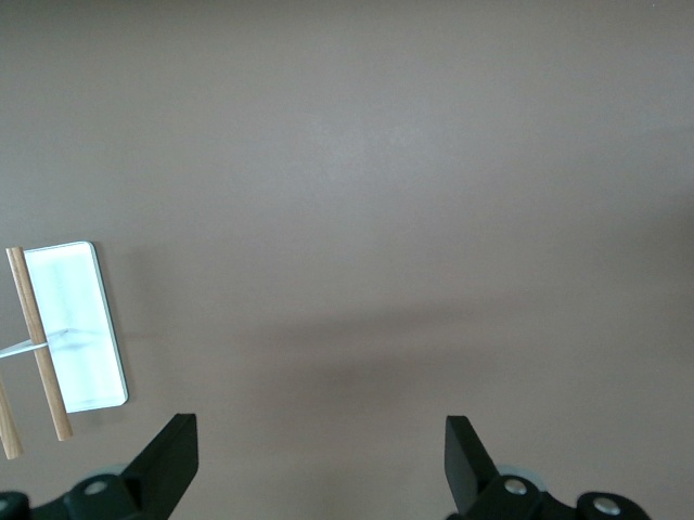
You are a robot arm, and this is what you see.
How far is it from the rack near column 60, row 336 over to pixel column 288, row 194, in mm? 382 mm.
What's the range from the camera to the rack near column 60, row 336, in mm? 587 mm.
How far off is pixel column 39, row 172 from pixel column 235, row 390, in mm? 403 mm.
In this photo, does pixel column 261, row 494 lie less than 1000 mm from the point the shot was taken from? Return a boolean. True
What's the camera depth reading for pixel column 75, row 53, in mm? 549 mm.
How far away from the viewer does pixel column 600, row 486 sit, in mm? 585 mm.
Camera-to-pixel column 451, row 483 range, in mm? 141 mm.
